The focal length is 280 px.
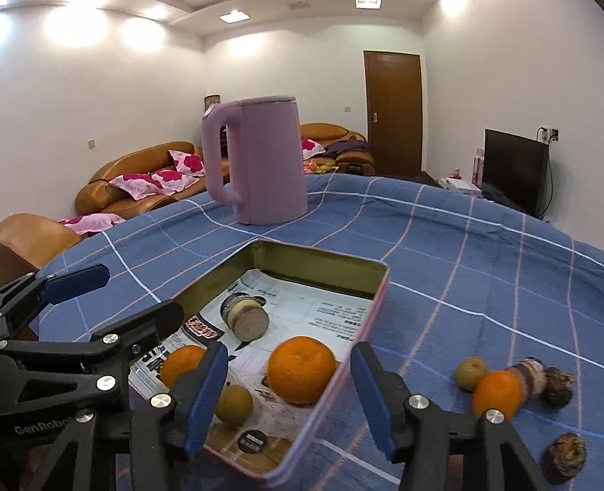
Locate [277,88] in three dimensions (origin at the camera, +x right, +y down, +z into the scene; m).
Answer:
(-0.348, -2.521, 3.868)

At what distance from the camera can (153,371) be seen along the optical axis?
0.588ft

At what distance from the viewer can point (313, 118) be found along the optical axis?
4.014 metres

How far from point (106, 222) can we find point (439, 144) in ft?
12.553

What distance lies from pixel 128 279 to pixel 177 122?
387.4cm

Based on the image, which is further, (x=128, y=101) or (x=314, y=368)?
(x=128, y=101)

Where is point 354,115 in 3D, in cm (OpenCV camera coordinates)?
(83.3, -205.0, 390.3)

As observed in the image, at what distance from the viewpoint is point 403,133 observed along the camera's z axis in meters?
3.900

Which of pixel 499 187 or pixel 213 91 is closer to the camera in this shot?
pixel 499 187

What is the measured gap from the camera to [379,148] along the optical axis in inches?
160.23

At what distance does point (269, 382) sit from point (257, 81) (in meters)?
4.658

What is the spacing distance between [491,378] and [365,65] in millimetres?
4541

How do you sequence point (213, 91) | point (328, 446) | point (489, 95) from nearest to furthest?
point (328, 446)
point (489, 95)
point (213, 91)

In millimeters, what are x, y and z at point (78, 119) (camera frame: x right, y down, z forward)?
(-2154, -1348, 1826)

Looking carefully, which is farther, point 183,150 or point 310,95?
point 310,95

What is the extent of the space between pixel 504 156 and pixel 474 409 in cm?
191.1

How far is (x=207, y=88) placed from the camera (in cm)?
396.8

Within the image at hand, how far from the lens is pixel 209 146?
371 millimetres

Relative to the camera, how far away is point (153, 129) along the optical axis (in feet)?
9.591

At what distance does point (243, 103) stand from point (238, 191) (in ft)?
0.478

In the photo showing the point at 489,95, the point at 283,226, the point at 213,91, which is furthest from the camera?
the point at 213,91

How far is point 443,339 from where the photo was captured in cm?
20.7

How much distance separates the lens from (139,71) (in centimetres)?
249.1
